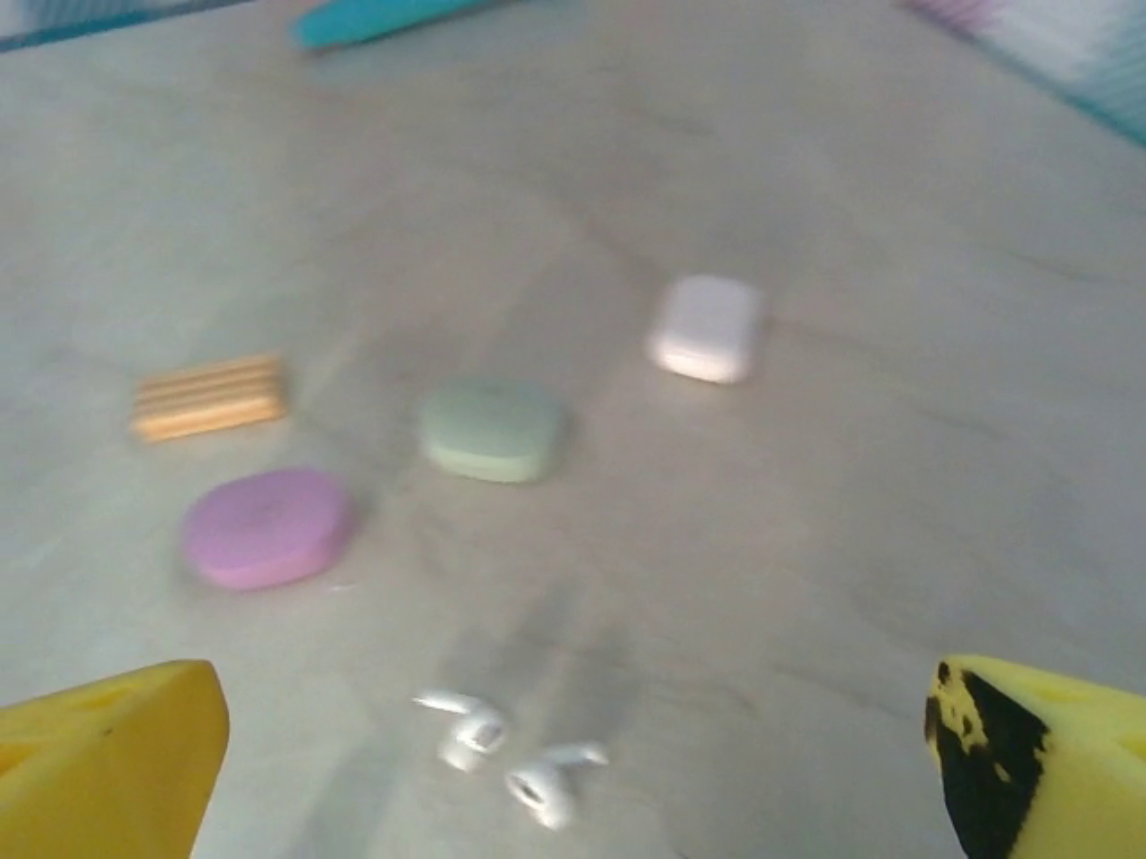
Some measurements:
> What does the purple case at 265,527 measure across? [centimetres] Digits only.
6.3
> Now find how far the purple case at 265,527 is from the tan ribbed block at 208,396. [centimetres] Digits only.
7.6
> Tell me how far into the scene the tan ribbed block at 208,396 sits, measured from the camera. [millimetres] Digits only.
310
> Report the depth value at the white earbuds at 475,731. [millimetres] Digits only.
233
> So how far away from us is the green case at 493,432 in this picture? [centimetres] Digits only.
28.5
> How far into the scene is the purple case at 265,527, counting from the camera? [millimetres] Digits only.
274
